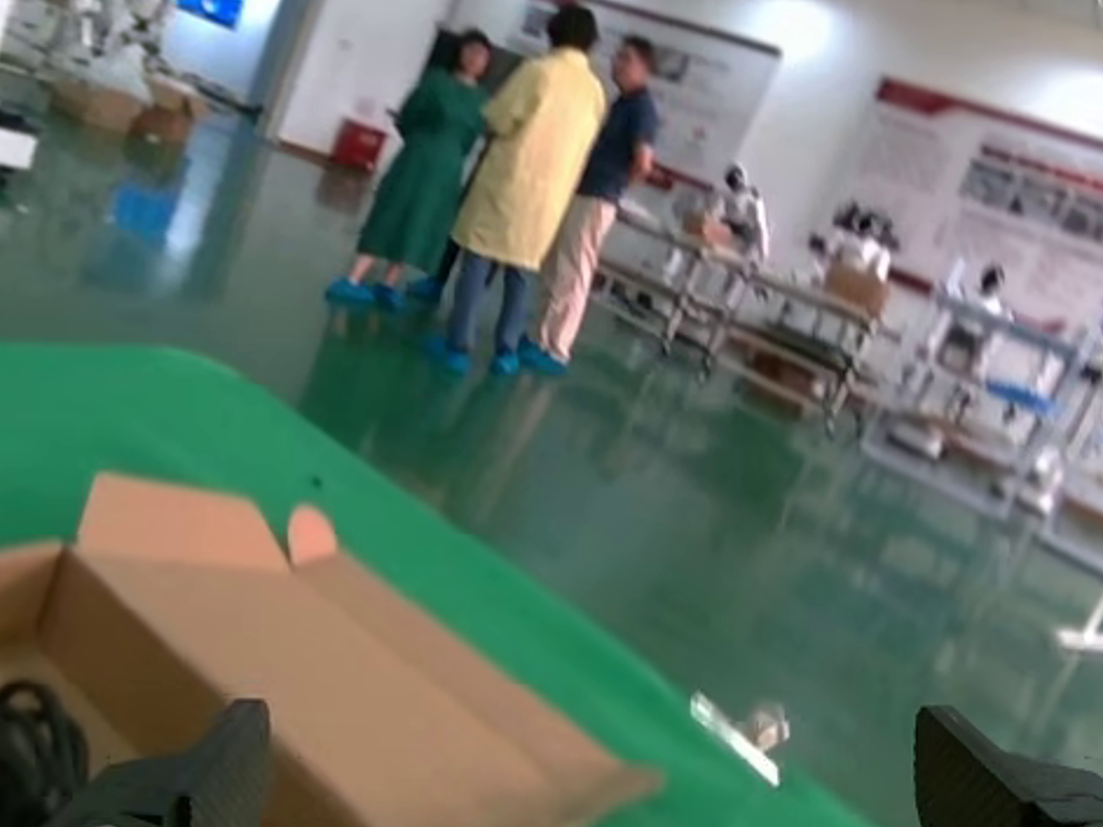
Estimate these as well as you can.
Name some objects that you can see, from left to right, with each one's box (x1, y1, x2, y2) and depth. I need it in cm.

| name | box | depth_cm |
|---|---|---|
| red box | [330, 119, 389, 171] | 645.0 |
| humanoid robot | [663, 164, 770, 307] | 553.8 |
| open cardboard box | [684, 213, 733, 248] | 558.9 |
| open cardboard box | [824, 262, 892, 321] | 509.4 |
| humanoid robot | [925, 265, 1009, 417] | 510.8 |

